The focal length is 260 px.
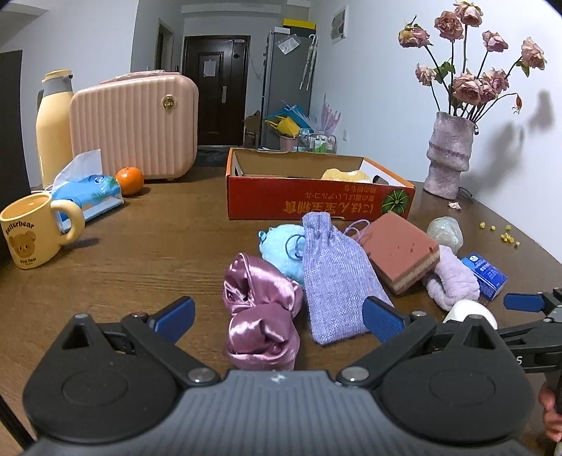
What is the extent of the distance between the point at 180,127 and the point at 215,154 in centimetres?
86.6

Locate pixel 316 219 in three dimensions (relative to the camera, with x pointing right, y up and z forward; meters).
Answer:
(0.039, 0.016, 0.273)

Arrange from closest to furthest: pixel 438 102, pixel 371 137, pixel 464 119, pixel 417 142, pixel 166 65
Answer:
1. pixel 464 119
2. pixel 438 102
3. pixel 417 142
4. pixel 371 137
5. pixel 166 65

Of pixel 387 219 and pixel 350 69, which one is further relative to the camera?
pixel 350 69

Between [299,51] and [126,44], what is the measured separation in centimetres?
189.6

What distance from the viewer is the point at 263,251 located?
0.929ft

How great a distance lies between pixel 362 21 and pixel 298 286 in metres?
2.028

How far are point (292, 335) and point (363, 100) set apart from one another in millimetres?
1759

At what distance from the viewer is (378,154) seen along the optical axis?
1.420 metres

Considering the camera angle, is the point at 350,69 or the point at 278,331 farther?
the point at 350,69

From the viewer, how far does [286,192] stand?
387mm

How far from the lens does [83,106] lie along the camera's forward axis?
39.5cm

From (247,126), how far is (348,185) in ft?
14.276

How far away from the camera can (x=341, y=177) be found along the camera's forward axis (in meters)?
0.491

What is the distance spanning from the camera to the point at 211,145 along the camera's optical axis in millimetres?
4550

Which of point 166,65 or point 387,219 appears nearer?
point 387,219

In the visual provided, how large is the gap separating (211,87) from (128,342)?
4.852m

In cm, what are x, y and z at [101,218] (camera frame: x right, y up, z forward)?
(-30.0, 2.8, 37.0)

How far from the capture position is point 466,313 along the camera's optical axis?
0.199 m

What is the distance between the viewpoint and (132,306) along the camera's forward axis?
0.222 metres

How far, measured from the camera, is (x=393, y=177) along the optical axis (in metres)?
0.483

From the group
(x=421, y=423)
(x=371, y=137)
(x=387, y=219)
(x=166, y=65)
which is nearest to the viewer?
(x=421, y=423)

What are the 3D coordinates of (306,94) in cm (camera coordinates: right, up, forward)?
(30.9, 163.8, 275.0)
